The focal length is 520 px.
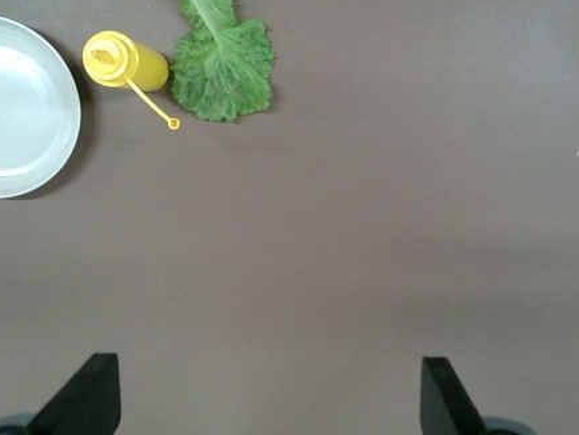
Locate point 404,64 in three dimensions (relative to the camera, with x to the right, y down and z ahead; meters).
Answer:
(0.134, -0.177, 0.582)

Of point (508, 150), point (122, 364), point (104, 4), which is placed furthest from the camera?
point (122, 364)

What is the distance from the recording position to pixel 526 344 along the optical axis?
2.174 feet

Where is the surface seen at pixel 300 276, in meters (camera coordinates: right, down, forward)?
(0.014, 0.072, 0.637)

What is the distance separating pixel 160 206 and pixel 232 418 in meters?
0.287

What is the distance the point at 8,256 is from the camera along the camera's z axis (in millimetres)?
624

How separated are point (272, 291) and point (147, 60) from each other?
1.004 feet

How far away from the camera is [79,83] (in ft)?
1.907

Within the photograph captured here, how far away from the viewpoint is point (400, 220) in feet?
2.045

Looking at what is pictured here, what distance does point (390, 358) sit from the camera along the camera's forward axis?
2.174ft

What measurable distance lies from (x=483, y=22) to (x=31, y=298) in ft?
2.055

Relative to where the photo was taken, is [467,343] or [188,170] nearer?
[188,170]

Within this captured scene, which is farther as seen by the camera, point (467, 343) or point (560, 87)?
point (467, 343)

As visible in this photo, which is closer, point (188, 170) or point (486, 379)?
point (188, 170)

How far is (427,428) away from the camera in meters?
0.142

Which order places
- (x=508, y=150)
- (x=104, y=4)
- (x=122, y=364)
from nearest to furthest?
(x=104, y=4)
(x=508, y=150)
(x=122, y=364)

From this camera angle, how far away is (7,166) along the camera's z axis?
23.32 inches

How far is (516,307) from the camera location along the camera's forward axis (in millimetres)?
651

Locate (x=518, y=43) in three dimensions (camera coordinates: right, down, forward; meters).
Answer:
(0.268, -0.203, 0.579)

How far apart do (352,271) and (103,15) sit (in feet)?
1.355

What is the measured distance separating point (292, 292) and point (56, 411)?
52.4cm

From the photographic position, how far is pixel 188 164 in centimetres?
60.4

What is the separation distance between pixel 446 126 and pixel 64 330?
1.711ft
